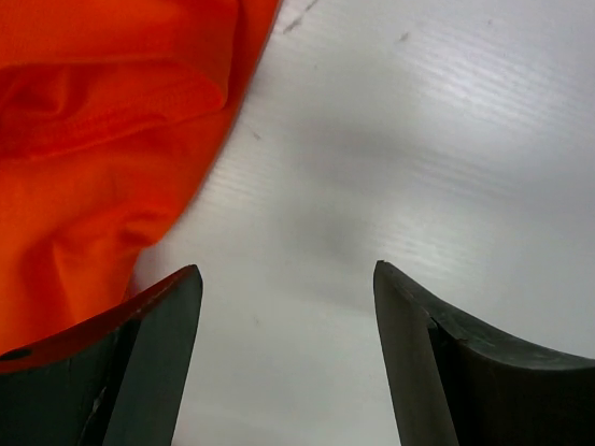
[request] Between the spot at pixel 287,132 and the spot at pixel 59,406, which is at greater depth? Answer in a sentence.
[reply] Of the spot at pixel 287,132 and the spot at pixel 59,406, the one sitting further away is the spot at pixel 287,132.
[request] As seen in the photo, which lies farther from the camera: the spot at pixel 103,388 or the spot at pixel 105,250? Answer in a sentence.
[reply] Seen from the camera, of the spot at pixel 103,388 and the spot at pixel 105,250 the further one is the spot at pixel 105,250.
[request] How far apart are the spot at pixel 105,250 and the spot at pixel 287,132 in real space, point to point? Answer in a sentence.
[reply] Going straight from the spot at pixel 105,250 to the spot at pixel 287,132 covers 11.0 centimeters.
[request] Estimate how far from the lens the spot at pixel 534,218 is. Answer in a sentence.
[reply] From the lens, the spot at pixel 534,218 is about 19.4 centimeters away.
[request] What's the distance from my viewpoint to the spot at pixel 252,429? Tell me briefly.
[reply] The spot at pixel 252,429 sits 27.9 centimeters from the camera.
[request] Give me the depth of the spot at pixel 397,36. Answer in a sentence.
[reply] The spot at pixel 397,36 has a depth from the camera of 17.2 centimeters.
